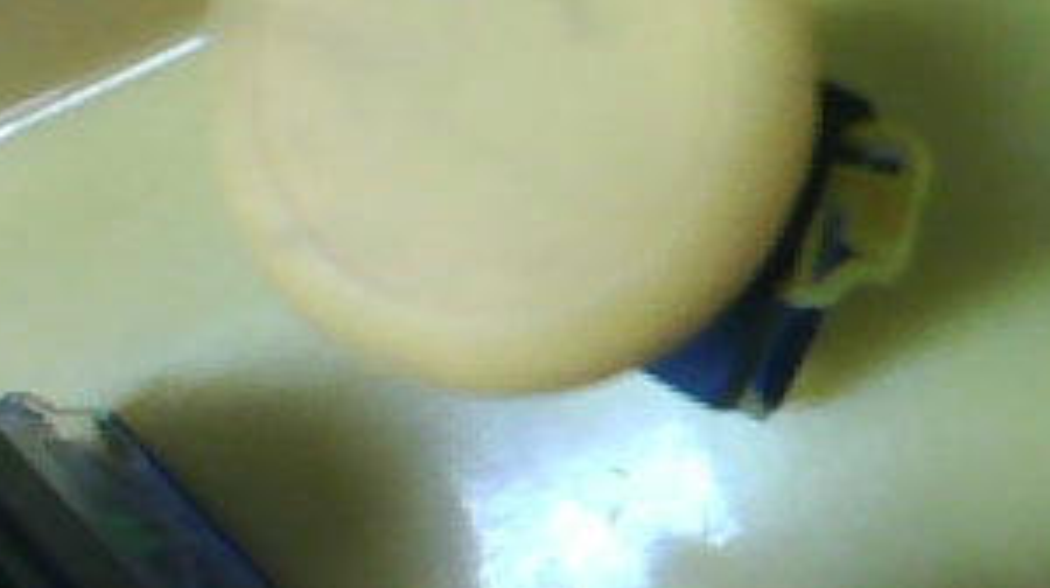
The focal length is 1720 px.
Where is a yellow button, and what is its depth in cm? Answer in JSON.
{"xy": [516, 120], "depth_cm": 10.3}
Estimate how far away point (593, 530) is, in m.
0.177
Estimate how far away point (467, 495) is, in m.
0.179
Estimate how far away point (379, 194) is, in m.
0.103
